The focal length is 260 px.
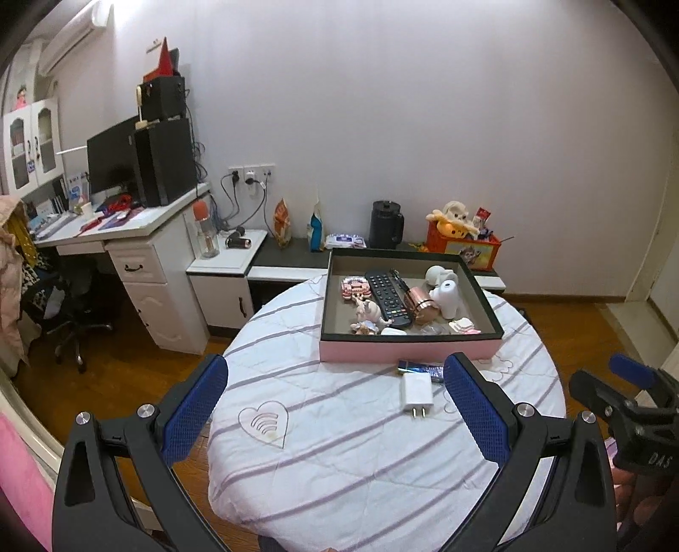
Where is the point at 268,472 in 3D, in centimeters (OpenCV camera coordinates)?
(-7.3, 21.9, 23.0)

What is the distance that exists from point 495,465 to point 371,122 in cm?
122.6

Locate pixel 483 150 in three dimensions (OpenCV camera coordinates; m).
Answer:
(0.743, -0.630, 1.018)

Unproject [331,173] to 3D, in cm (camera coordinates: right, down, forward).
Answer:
(-0.8, -49.6, 116.0)

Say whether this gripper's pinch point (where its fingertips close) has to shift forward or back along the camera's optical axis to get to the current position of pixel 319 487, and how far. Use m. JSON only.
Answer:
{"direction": "forward", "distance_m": 0.088}

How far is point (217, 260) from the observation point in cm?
109.5

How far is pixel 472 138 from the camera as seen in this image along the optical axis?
993 mm

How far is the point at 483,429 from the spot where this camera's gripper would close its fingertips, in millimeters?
83

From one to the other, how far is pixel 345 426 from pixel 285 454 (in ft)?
0.267

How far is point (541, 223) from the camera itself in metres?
1.185

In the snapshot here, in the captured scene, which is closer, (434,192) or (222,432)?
(222,432)

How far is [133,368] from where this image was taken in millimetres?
1060

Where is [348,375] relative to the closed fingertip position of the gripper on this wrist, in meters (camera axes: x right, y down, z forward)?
(0.021, 0.098, 0.216)

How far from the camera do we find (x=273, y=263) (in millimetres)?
1139

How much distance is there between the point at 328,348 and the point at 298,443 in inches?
5.40

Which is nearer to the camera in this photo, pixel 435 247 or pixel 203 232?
pixel 203 232

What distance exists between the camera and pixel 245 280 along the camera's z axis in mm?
1056

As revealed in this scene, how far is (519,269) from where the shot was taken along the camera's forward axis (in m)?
1.380

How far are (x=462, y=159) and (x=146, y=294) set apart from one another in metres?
1.590

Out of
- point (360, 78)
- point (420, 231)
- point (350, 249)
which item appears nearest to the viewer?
point (350, 249)

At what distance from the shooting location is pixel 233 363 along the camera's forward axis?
35.5cm

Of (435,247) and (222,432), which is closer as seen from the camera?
(222,432)

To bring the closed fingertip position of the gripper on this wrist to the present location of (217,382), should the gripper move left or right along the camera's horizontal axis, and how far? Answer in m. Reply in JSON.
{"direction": "left", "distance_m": 0.048}

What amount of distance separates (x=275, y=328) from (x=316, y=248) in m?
0.829

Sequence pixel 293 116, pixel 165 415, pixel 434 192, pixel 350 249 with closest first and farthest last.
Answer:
pixel 165 415, pixel 350 249, pixel 293 116, pixel 434 192

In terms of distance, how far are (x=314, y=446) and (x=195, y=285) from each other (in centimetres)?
104.2

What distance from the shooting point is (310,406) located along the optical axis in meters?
0.306
